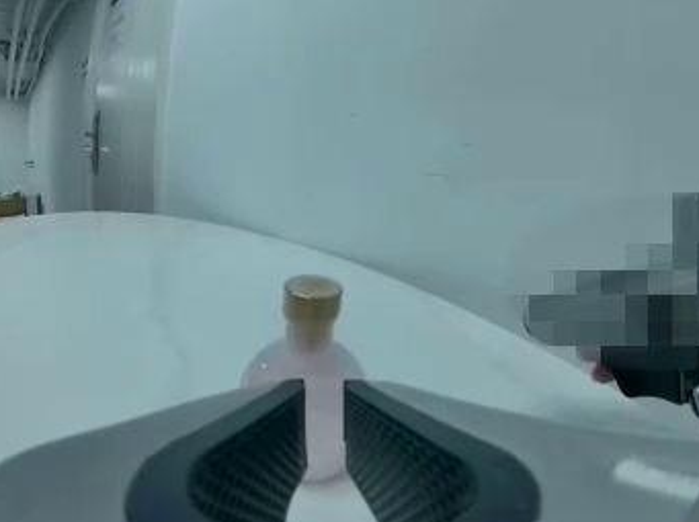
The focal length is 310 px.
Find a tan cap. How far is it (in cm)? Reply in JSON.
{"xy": [310, 299], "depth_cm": 13.2}
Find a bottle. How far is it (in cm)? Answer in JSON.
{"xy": [306, 355], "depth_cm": 14.5}
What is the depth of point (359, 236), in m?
0.52
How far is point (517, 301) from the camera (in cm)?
37.6
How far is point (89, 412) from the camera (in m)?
0.16
